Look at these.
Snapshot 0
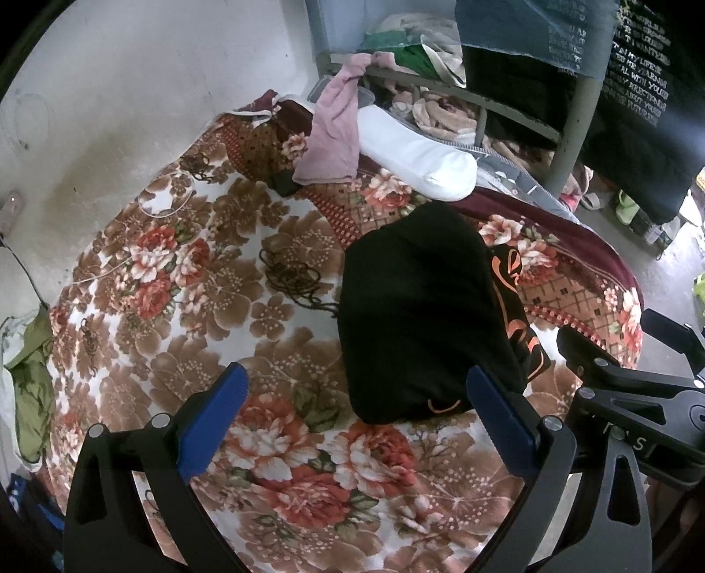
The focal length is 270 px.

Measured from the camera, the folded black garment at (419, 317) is 0.325m away.
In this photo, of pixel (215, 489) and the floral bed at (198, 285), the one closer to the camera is pixel (215, 489).
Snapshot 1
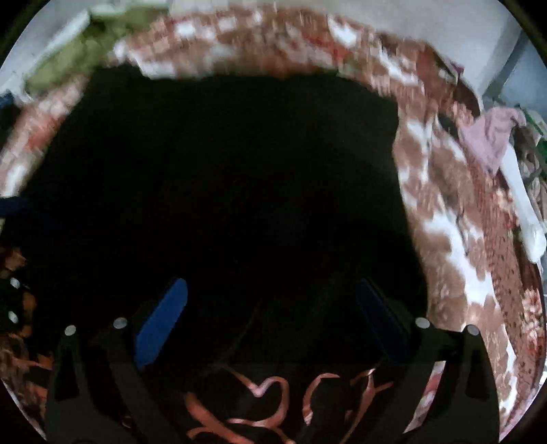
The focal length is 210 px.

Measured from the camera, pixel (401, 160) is 0.269m away.
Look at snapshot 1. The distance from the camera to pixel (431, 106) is 0.382m.
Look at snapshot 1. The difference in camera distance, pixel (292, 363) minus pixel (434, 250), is -0.055m.
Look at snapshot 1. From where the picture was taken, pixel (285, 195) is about 0.186m away.
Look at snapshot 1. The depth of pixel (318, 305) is 0.172m.
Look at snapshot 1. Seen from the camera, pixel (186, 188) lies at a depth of 0.177m.
